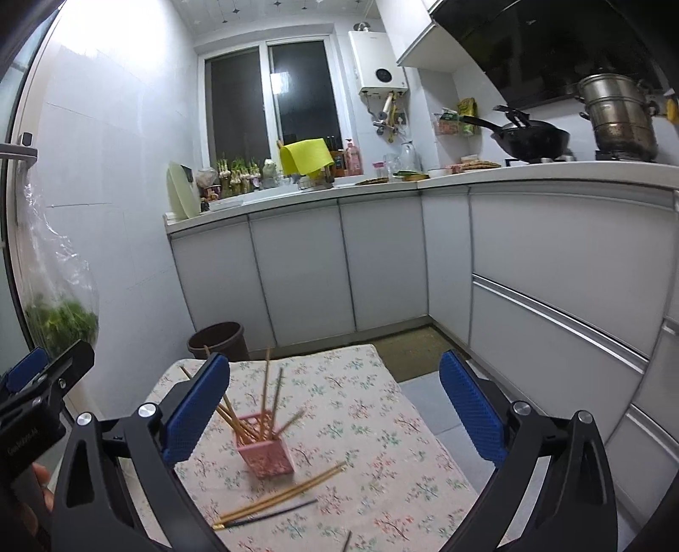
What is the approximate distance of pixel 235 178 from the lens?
1548 millimetres

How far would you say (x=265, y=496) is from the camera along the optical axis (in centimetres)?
30.6

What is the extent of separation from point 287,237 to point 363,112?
1113 mm

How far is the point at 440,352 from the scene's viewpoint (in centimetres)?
113.3

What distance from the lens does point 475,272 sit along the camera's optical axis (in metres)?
0.869

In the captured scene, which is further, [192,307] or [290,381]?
[192,307]

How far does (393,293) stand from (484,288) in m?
0.521

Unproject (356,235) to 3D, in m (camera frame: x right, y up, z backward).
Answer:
(0.097, 0.208, -1.177)

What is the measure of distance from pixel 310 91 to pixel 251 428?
204.4 cm

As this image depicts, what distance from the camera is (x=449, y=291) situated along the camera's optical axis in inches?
42.69

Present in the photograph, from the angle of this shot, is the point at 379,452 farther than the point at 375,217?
No

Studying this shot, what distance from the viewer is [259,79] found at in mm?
1471

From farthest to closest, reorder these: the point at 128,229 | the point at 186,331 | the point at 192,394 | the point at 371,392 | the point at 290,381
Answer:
the point at 186,331
the point at 128,229
the point at 290,381
the point at 371,392
the point at 192,394

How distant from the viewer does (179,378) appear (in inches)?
23.46

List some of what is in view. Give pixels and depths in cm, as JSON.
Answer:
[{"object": "floral tablecloth", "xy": [361, 408], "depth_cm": 49.5}, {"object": "pink holder", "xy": [266, 446], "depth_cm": 32.2}, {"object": "white cabinets", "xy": [297, 272], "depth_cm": 117.9}]

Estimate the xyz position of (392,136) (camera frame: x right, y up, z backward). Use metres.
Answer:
(0.398, 0.998, -1.579)

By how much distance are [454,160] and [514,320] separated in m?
1.111

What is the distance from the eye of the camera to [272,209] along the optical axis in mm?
1092
